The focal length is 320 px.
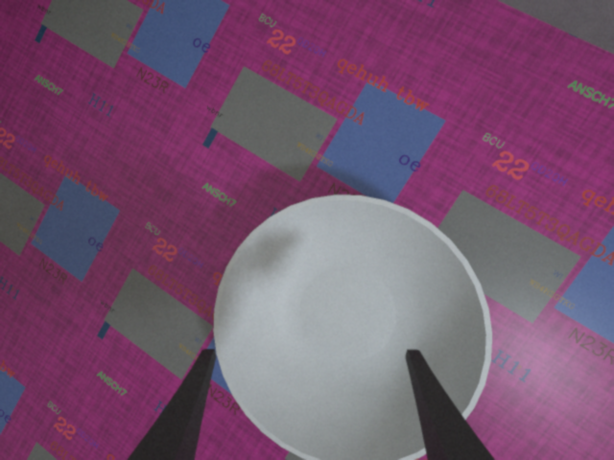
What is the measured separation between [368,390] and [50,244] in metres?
0.280

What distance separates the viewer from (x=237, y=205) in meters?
0.242

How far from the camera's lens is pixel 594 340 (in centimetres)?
20.1

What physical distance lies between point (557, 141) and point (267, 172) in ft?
0.625

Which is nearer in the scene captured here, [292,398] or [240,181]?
[292,398]

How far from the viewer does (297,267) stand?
0.226m

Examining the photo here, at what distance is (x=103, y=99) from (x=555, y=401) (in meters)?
0.392

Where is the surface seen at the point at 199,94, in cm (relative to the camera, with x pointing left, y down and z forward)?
(8.2, -10.3, 24.6)

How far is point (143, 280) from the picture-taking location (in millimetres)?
257

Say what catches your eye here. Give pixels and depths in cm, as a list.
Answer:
- bowl (348,327): 22.4 cm

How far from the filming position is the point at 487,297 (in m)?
0.211

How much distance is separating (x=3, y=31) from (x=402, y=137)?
348 millimetres

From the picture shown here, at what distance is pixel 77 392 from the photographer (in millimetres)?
269

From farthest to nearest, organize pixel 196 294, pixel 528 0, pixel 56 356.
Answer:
pixel 528 0
pixel 56 356
pixel 196 294

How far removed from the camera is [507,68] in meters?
0.207

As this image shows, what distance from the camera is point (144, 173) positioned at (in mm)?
255

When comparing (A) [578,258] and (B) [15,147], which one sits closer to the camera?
(A) [578,258]

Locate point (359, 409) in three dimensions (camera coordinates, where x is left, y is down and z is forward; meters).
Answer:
(-0.034, 0.117, 0.210)
